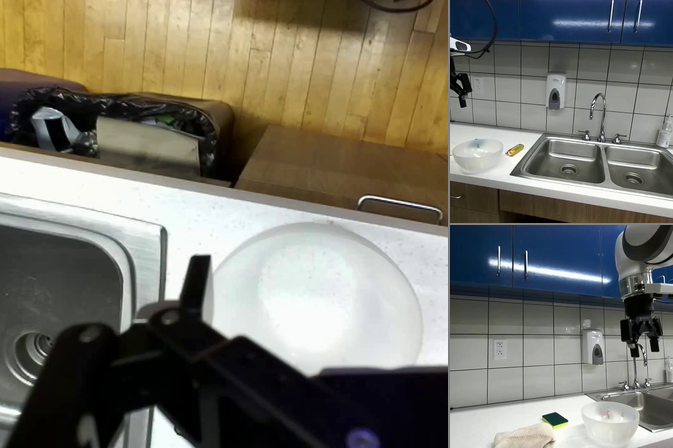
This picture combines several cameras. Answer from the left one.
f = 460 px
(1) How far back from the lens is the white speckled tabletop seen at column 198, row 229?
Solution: 47.7 centimetres
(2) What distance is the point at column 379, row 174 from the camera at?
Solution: 84.5 centimetres
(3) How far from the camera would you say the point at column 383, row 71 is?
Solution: 114.9 centimetres
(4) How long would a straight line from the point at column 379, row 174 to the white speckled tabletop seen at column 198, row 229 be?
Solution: 49.7 centimetres
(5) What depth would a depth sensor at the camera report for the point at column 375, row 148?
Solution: 111.5 centimetres
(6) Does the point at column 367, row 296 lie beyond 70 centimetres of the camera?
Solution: no
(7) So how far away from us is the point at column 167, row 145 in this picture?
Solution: 84.6 centimetres
